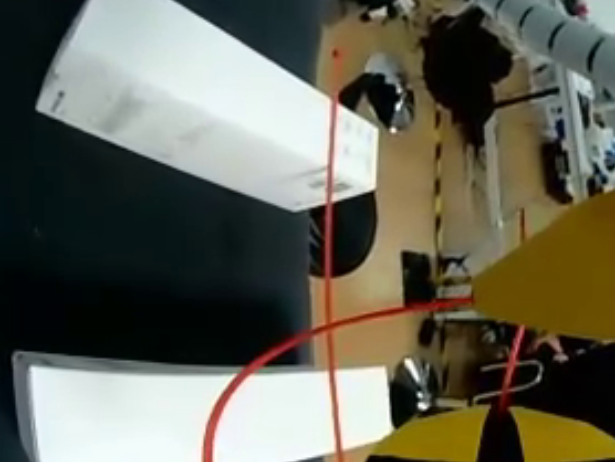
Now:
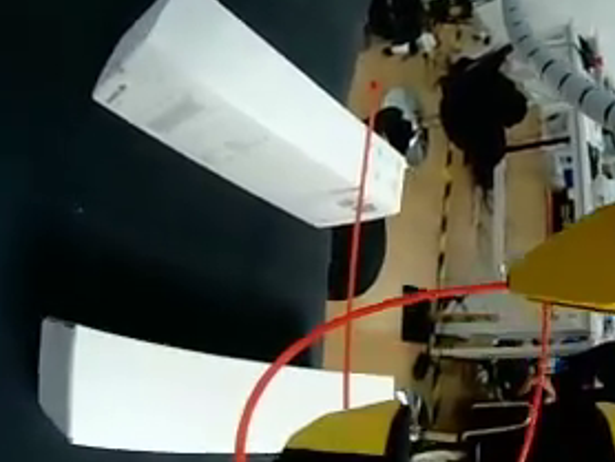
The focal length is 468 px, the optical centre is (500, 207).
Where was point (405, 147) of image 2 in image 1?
[391, 111]
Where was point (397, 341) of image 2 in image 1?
[399, 308]
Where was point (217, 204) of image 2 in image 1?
[182, 201]
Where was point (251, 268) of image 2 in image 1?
[225, 264]
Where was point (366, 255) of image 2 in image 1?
[348, 232]
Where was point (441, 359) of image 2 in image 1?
[446, 323]
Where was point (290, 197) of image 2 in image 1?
[258, 184]
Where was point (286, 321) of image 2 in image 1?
[270, 311]
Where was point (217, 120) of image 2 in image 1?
[164, 114]
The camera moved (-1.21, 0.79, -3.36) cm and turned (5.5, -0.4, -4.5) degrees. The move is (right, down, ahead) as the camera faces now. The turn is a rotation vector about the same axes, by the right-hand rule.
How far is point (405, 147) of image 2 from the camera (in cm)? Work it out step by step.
In image 1: (391, 111)
Lens distortion: small
Corrected for the turn = (391, 111) rotated by (-5.5, 0.4, 4.5) degrees = (402, 149)
Shift in x = 402 − 405 = -3 px, too small to triangulate
Depth ≈ 202.8 cm
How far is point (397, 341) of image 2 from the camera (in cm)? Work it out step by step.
In image 1: (399, 308)
Lens distortion: too large to triangulate
Depth ≈ 179.5 cm
